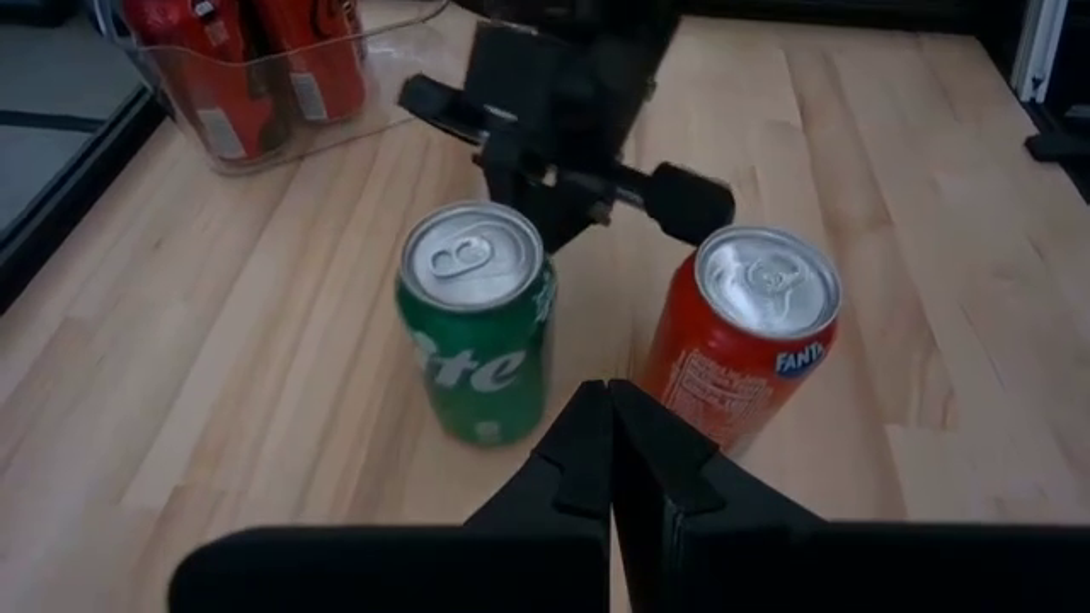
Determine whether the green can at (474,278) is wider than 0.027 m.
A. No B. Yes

B

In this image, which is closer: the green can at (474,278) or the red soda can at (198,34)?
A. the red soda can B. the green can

B

